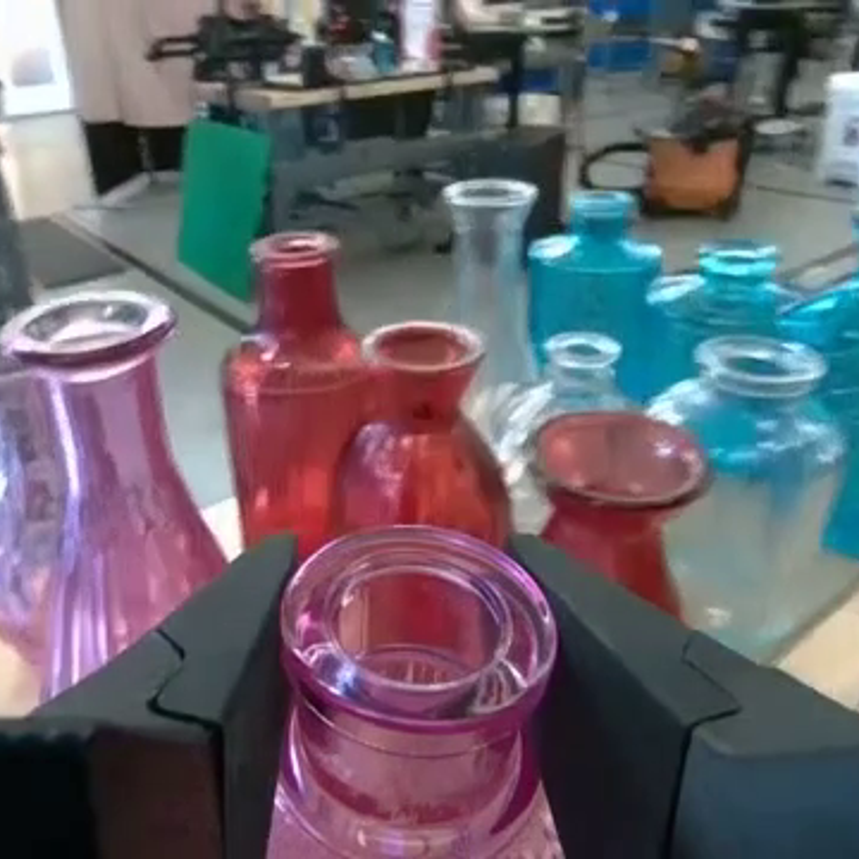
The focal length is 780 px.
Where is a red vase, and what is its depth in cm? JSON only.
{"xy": [619, 464], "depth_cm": 18.8}
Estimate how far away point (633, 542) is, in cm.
18.2
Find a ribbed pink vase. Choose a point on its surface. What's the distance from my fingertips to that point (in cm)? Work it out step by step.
Where the fingertips would meet: at (413, 571), depth ≈ 11.0 cm
Ribbed pink vase: at (409, 783), depth ≈ 8.2 cm
Forward = object depth - fingertip depth = 8.2 - 11.0 = -2.8 cm
Right of the fingertips ≈ -0.3 cm
Down from the fingertips ≈ 1.8 cm
Distance = √(forward² + right² + down²) = √((-2.8)² + (-0.3)² + 1.8²) = 3.3 cm
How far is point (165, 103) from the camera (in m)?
4.37
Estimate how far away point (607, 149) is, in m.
4.70
